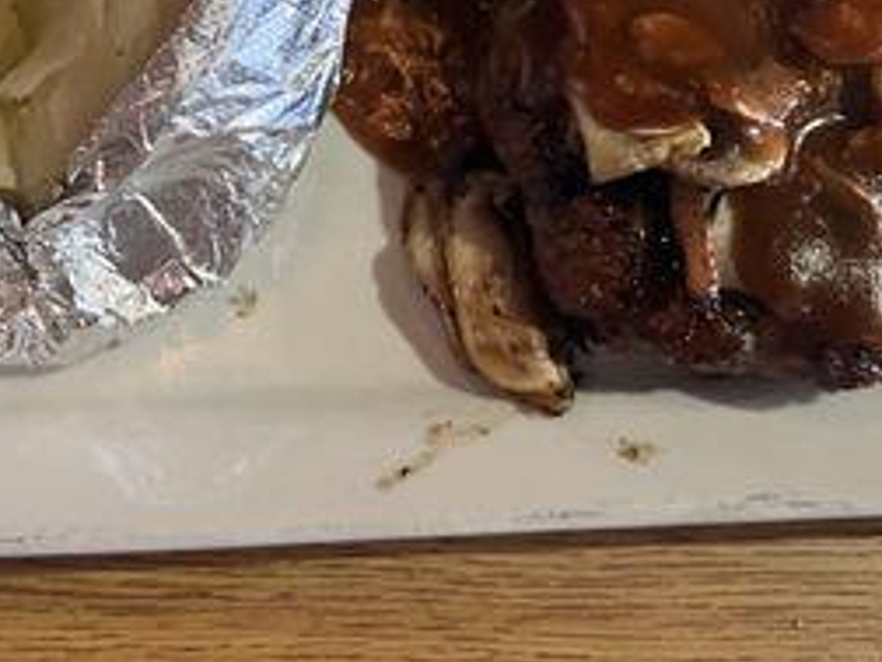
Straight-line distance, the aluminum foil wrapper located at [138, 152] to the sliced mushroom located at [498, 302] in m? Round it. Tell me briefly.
Roughly 0.08 m.
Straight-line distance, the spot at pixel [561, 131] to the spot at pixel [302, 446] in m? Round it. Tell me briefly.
Roughly 0.07 m.
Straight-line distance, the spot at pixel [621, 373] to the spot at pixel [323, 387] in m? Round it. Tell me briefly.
Roughly 0.05 m.
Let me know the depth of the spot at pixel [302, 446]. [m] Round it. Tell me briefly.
Around 0.44 m.
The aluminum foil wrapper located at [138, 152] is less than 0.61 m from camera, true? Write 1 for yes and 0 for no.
1
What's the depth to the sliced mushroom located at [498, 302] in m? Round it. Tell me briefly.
Maybe 0.44 m.
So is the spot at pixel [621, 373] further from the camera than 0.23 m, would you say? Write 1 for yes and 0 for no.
1
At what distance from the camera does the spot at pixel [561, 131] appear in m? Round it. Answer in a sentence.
I'd estimate 0.43 m.
